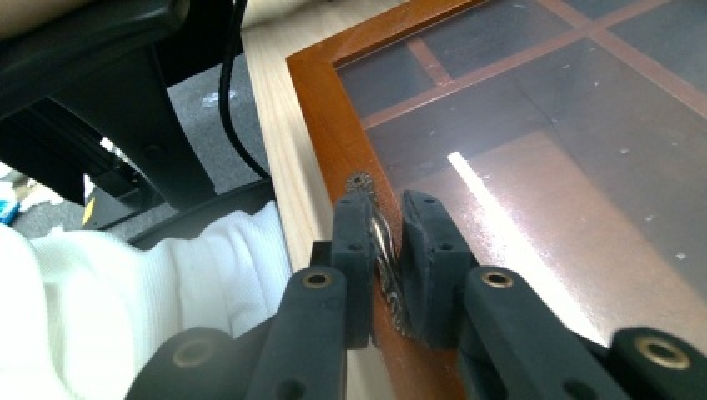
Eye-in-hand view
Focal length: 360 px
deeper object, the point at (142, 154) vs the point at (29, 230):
point at (29, 230)
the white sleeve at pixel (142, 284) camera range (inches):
10.2
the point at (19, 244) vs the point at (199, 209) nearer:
point at (19, 244)
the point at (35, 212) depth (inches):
57.8
